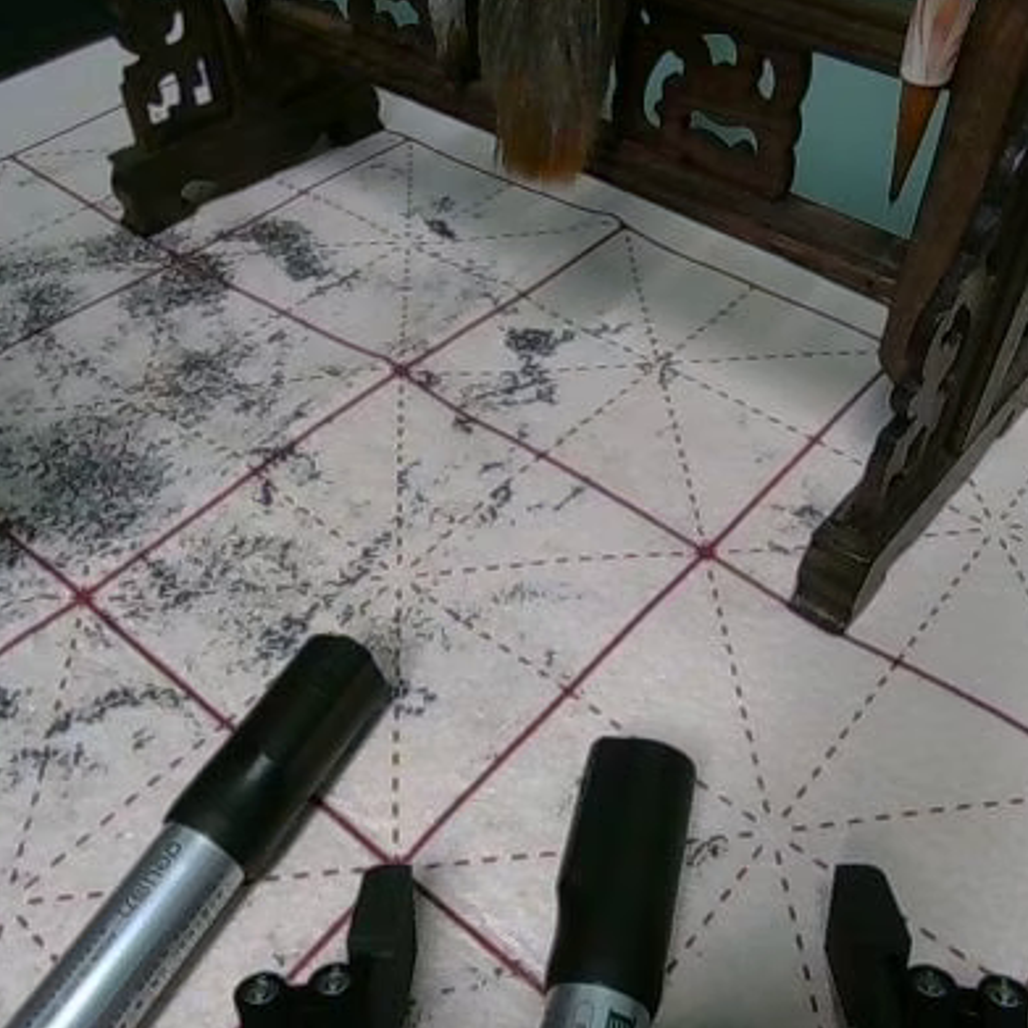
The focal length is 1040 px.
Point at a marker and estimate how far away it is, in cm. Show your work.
Location: (232, 818)
Edge pixels: (100, 910), (176, 970)
Size in pixels = √((176 - 100)² + (970 - 910)²) = 97 px
Physical size ≈ 1.6 cm
Depth = focal length × physical size / size in pixels = 1040 × 1.6 / 97 = 17.2 cm
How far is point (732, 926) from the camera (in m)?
0.183
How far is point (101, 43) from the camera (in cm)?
42.3
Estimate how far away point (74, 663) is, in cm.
21.9
